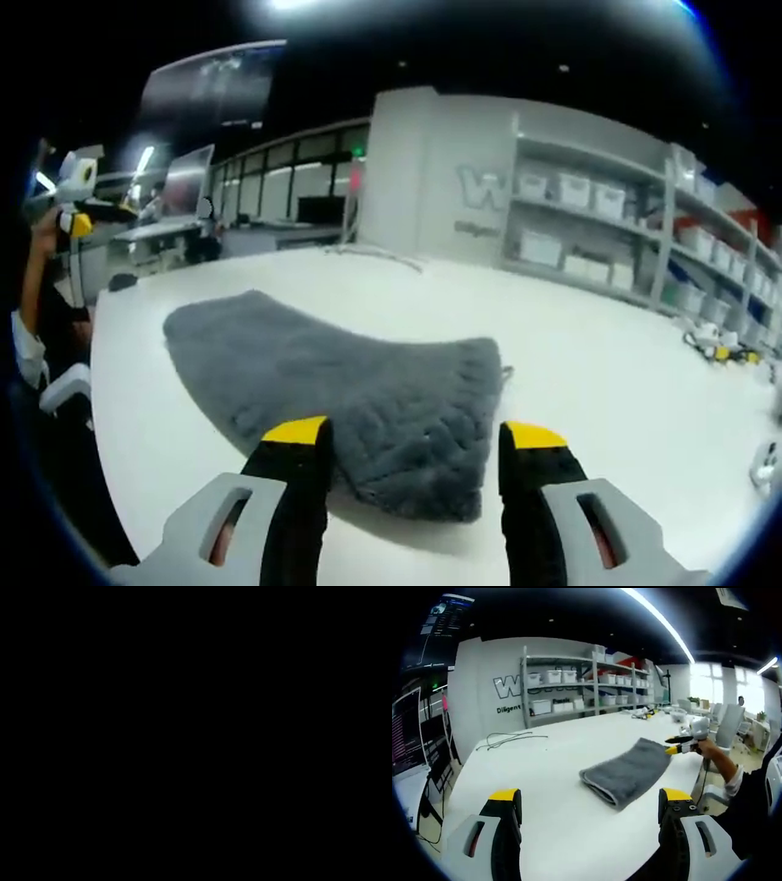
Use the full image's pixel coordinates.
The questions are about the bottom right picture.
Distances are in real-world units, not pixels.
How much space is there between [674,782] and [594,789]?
246mm

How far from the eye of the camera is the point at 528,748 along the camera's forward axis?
0.64 meters

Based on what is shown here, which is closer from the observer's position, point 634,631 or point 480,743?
point 480,743

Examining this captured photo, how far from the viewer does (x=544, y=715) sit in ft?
7.60

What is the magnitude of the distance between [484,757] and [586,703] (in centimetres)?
306.0

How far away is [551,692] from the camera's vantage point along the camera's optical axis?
9.168 ft

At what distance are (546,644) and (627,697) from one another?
2.73 meters

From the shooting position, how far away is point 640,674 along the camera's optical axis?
437.1 cm

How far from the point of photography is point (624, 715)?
57.50 inches

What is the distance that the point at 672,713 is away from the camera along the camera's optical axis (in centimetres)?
103.6

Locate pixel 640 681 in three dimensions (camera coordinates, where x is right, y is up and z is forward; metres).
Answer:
(1.682, 1.717, 3.802)

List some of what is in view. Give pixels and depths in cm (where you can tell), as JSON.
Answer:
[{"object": "monitor", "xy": [404, 734]}, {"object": "grey folded towel", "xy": [627, 771], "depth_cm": 35.5}, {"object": "white table", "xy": [544, 783], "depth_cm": 36.2}, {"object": "loose cable", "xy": [507, 739]}]

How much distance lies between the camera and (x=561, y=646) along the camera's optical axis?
265.9 centimetres

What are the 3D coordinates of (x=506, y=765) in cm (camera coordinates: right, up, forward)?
(-35.4, -13.5, 46.4)

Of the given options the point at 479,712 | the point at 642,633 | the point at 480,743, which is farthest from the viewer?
the point at 642,633

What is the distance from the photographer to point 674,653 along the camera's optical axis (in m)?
3.61

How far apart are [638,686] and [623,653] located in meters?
1.53

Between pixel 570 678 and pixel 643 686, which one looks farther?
pixel 643 686
